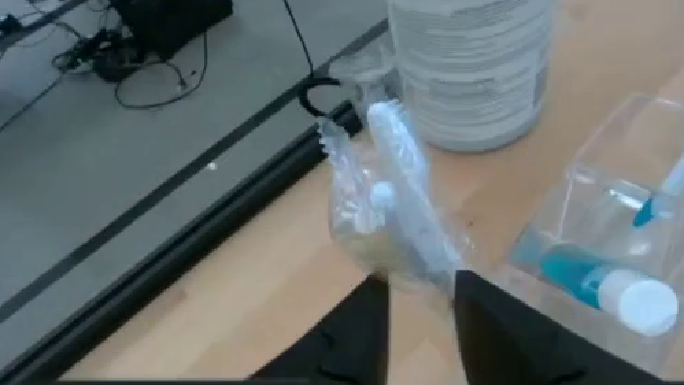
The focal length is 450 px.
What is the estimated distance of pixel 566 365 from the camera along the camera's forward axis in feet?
0.194

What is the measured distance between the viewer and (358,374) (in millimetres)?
60

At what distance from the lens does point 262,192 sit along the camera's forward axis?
1.110 ft

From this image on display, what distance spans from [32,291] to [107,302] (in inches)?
60.88

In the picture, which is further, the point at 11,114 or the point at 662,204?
the point at 11,114

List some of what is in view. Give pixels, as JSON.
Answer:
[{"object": "plastic wrapper", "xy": [395, 204]}]

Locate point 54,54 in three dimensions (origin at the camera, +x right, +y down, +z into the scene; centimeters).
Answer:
(-155.6, -75.0, 255.3)

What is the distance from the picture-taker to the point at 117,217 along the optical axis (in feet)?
5.433

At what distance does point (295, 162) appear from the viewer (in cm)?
34.6

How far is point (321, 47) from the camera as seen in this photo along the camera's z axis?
1.968 meters

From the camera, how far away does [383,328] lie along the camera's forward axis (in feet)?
0.276

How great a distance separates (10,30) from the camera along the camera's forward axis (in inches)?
88.47

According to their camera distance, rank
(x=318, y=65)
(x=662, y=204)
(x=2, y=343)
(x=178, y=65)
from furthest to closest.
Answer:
(x=178, y=65) → (x=318, y=65) → (x=2, y=343) → (x=662, y=204)

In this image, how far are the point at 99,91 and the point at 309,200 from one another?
2243mm

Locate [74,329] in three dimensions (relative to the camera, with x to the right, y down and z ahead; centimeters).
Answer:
(-17.7, 9.1, 30.4)

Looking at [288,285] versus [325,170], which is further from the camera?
[325,170]

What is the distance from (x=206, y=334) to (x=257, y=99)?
164.6 cm

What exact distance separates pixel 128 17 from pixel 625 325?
2354 millimetres
